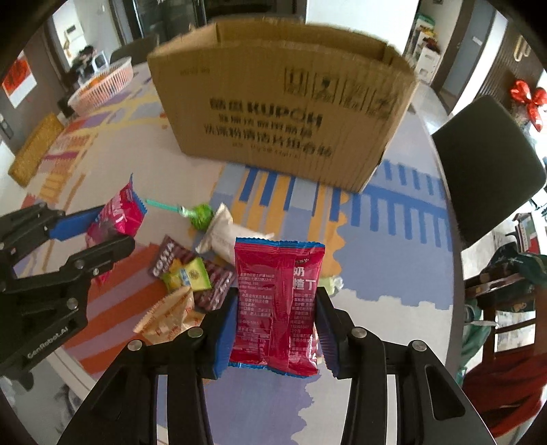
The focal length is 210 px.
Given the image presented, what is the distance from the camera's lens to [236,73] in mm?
126

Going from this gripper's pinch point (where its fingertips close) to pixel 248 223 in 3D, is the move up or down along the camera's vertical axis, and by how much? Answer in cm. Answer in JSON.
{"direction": "up", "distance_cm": 4.9}

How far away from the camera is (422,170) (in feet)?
0.828

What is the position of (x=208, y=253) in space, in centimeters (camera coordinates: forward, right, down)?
(20.0, -6.7, 1.7)

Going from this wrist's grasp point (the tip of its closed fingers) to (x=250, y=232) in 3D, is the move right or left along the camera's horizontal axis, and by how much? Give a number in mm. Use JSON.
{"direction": "left", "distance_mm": 24}

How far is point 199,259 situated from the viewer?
0.187 meters

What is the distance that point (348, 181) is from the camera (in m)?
0.212

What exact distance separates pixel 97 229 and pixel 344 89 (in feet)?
0.664

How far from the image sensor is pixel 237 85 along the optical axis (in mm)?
138

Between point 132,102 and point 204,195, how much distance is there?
39.7 cm

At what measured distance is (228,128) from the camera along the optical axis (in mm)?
190

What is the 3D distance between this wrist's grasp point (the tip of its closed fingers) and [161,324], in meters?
0.103

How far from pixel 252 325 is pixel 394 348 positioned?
0.071m

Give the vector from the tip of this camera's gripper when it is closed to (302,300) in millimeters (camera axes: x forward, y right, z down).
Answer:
(-24, 12, -3)

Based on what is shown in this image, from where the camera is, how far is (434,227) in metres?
0.217

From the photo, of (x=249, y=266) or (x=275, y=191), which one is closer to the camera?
(x=249, y=266)

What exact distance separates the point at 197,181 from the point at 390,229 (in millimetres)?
236

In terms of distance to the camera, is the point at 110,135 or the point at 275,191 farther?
the point at 110,135

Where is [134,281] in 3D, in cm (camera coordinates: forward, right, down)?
(19.1, -15.8, 5.1)

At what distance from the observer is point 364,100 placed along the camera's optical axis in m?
0.120

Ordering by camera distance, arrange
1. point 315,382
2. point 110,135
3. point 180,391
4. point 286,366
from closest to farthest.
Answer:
point 180,391 → point 286,366 → point 315,382 → point 110,135

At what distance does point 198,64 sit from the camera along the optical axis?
12.1cm

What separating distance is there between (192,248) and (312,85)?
186 millimetres

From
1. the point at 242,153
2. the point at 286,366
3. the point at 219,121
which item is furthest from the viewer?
the point at 242,153

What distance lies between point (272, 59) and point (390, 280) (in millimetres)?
225

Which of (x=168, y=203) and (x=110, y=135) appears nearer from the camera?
(x=168, y=203)

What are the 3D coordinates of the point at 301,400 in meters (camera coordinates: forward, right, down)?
(0.150, 0.022, 0.152)
